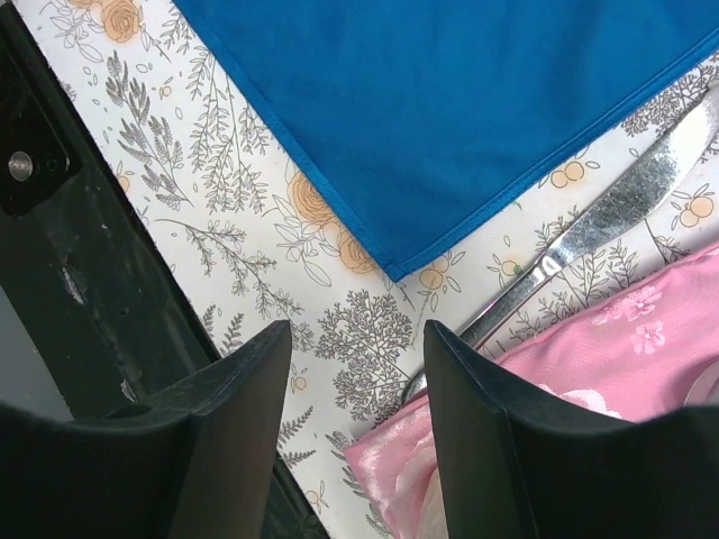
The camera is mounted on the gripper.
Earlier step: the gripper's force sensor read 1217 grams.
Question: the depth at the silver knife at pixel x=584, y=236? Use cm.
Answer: 22.2 cm

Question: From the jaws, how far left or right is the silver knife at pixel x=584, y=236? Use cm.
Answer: 11.5 cm to the right

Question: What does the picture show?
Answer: An open black gripper is above a floral-patterned surface with a blue cloth, a pink cloth and a silver knife.

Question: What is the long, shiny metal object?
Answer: Knife

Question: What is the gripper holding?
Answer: Nothing

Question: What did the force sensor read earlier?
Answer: 1217 grams

